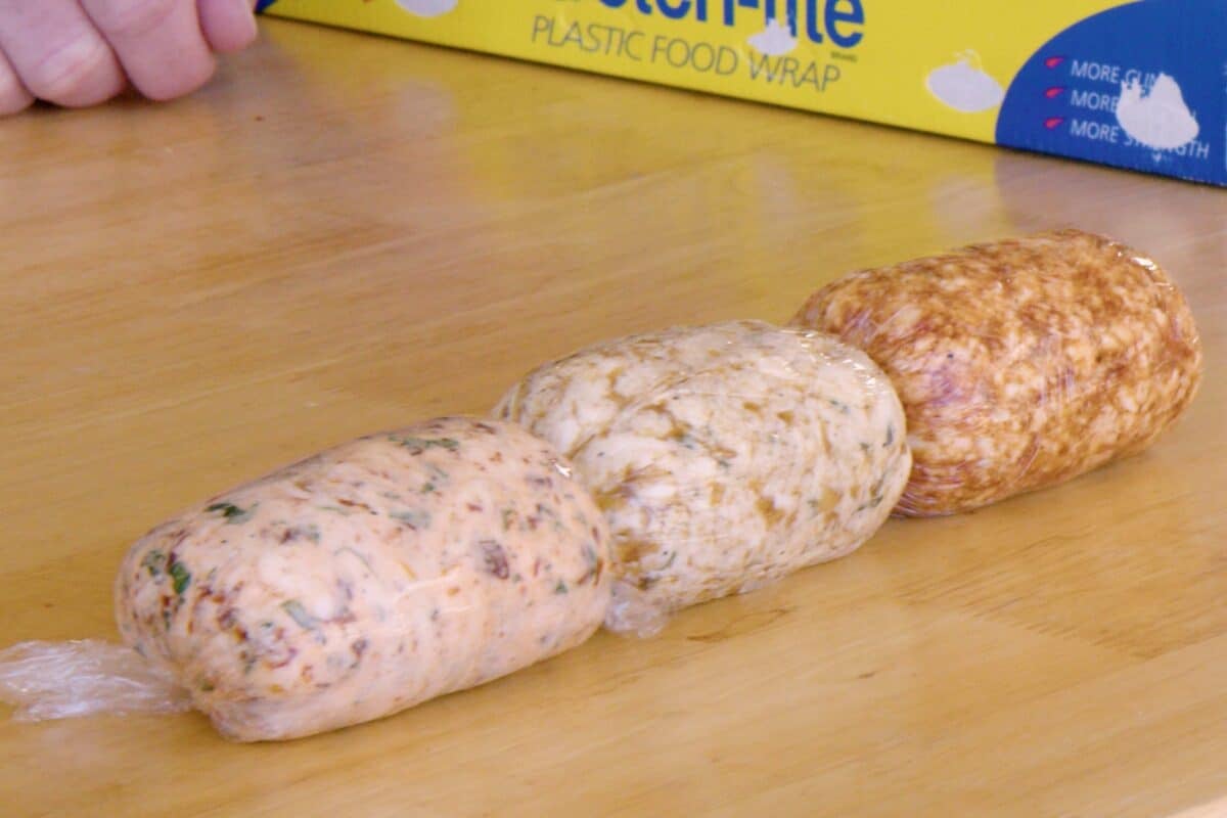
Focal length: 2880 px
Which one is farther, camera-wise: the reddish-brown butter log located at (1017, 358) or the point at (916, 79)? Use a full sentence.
Between the reddish-brown butter log located at (1017, 358) and the point at (916, 79), the more distant from the lens is the point at (916, 79).
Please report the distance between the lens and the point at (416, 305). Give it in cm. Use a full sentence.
Along the camera's viewing axis, the point at (416, 305) is 77.3 cm out.
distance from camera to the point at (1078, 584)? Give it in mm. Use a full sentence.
The point at (1078, 584) lies at roughly 595 mm from the camera.
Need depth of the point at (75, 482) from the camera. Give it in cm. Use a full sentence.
Measured from the camera, the point at (75, 482) is 65.8 cm away.
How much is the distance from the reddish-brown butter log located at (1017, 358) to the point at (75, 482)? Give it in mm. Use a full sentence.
The distance of the reddish-brown butter log located at (1017, 358) from the point at (75, 482) is about 216 mm.
